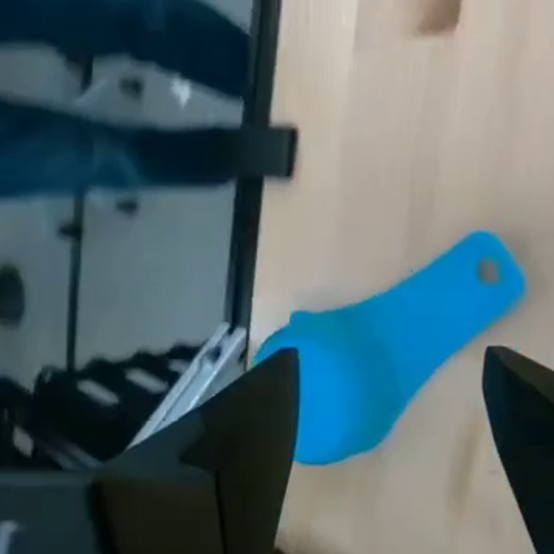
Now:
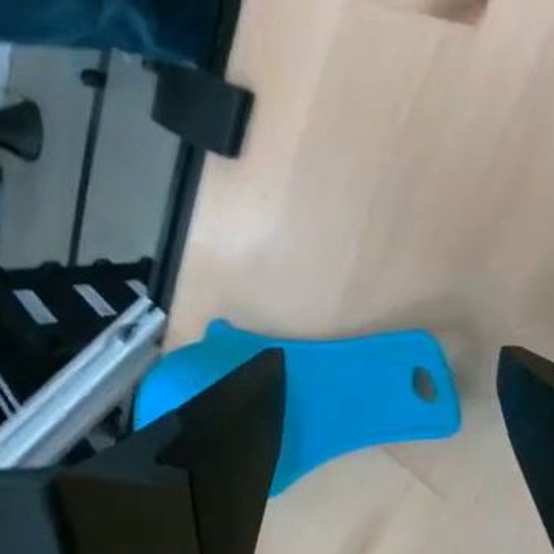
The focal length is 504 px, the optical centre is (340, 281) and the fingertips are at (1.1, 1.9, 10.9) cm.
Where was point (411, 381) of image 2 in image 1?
[477, 273]
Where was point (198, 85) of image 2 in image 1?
[250, 135]
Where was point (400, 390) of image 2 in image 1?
[469, 286]
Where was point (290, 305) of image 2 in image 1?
[360, 272]
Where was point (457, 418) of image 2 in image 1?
[522, 285]
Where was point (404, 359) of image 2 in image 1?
[468, 260]
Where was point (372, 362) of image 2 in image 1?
[446, 274]
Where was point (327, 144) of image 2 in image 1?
[365, 143]
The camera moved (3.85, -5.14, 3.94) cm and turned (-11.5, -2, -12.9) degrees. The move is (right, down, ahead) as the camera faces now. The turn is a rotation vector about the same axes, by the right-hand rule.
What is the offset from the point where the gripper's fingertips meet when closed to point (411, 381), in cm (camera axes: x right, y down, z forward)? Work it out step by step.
Same point in image 1: (477, 273)
Lens distortion: small
With the camera's turn undone = (477, 273) rotated by (11.5, 2, 12.9) degrees = (508, 204)
Parallax in y = 204 - 381 = -177 px
Pixels from centre = 204 - 281 = -77 px
Depth = (focal length · move down - pixels from centre · move ahead) / parallax = (504 · (-5.14) - (-77) · 3.94) / (-177) = (-2590.56 - (-303.38)) / (-177) = -2287.18 / (-177) = 12.9 cm
Right of the camera = (x - centre x) · depth / focal length = (411 - 340) · 12.9 / 504 = 1.8 cm
Down from the camera = (y - centre y) · depth / focal length = (381 - 281) · 12.9 / 504 = 2.6 cm
From the fingertips = (right, down, depth) - fingertips = (1.8, 2.6, 12.9) - (1.1, 1.9, 10.9) = (0.7, 0.7, 2.0) cm
Between the fingers? no
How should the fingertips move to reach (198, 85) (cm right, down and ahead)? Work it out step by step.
Same point in image 1: (250, 135)
Lens distortion: small
With the camera's turn undone = (250, 135) rotated by (11.5, 2, 12.9) degrees = (311, 2)
Parallax in x = 311 - 198 = 113 px
Pixels from centre = 311 - 340 = -29 px
Depth = (focal length · move right - pixels from centre · move ahead) / parallax = (504 · 3.85 - (-29) · 3.94) / 113 = (1940.4 - (-114.26)) / 113 = 2054.66 / 113 = 18.2 cm
Right of the camera = (x - centre x) · depth / focal length = (198 - 340) · 18.2 / 504 = -5.1 cm
Down from the camera = (y - centre y) · depth / focal length = (85 - 281) · 18.2 / 504 = -7.1 cm
From the fingertips = (right, down, depth) - fingertips = (-5.1, -7.1, 18.2) - (1.1, 1.9, 10.9) = (-6.2, -9.0, 7.3) cm
Between the fingers? no
